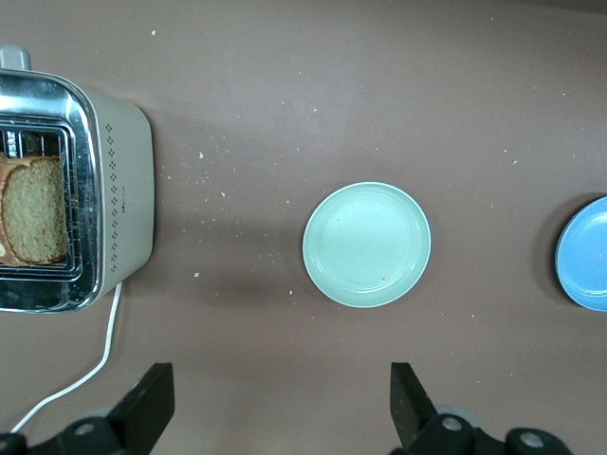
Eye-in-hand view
Prompt: If the toaster were shoved to the left across the picture, would it head toward the middle or the edge?
Response: the edge

Prompt: The toaster would fall on which page of a book spread, right or left, if the image is printed mirrored?
Response: right

